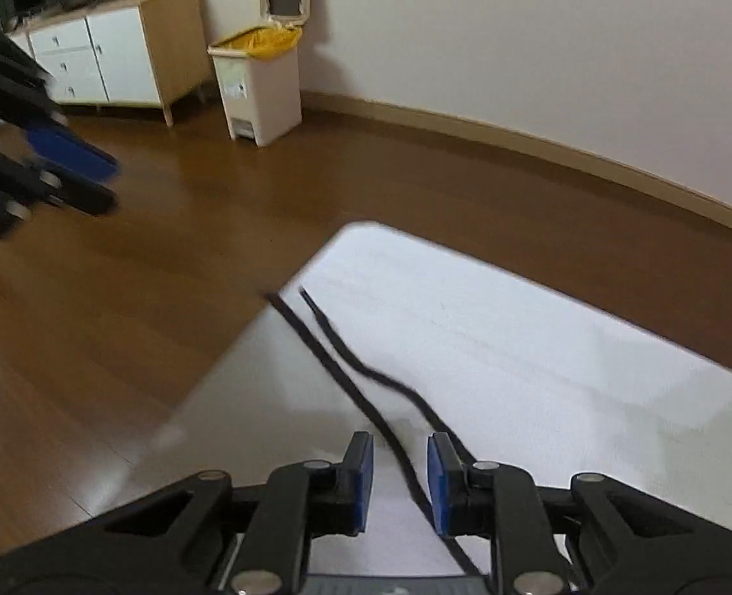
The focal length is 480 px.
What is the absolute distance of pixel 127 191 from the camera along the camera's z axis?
1.629m

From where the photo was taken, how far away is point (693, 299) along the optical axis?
115.3 cm

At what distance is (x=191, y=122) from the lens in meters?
1.964

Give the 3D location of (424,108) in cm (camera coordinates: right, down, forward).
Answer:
(21.7, -73.9, 174.1)

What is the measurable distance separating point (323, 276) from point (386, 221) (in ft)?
3.653

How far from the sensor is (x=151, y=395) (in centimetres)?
104.4

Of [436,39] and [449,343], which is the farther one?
[436,39]

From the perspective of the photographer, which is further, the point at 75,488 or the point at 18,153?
the point at 18,153

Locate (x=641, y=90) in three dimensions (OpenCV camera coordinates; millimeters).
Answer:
(883, -706, 1270)

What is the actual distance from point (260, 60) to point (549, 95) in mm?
1023

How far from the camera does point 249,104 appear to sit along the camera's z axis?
1.641 m

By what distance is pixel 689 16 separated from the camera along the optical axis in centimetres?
100.9

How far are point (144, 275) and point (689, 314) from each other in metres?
1.580

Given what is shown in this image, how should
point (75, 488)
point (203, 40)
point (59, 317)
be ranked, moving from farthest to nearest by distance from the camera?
1. point (203, 40)
2. point (59, 317)
3. point (75, 488)

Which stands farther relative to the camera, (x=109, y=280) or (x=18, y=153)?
(x=18, y=153)

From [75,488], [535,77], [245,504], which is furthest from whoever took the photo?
[535,77]

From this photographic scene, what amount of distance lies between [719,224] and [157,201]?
2.035 meters

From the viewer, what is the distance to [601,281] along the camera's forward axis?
1214 mm

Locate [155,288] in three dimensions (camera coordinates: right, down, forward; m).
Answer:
(-0.605, -0.033, 1.274)

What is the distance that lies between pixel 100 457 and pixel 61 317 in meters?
0.512

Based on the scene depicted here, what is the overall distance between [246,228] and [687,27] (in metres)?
1.517

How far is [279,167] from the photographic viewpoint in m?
1.644

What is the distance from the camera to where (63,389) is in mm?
1063
